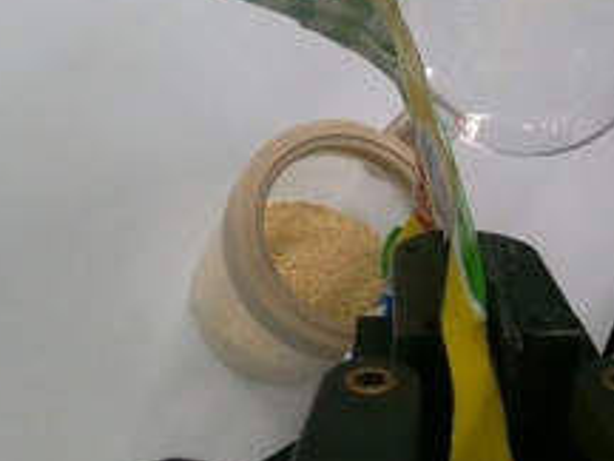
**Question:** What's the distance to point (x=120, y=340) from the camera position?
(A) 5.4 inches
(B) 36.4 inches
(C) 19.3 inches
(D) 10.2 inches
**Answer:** D

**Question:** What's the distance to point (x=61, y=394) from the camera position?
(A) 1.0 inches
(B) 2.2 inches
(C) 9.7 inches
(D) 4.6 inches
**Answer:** C

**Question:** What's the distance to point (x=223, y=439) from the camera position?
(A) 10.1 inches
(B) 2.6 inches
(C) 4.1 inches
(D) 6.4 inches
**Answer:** A

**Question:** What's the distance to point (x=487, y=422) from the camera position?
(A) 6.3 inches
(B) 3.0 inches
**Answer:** B

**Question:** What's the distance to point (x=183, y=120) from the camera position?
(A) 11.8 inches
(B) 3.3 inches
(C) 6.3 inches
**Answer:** A

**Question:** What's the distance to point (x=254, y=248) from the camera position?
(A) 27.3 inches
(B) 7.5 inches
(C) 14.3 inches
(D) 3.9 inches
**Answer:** B

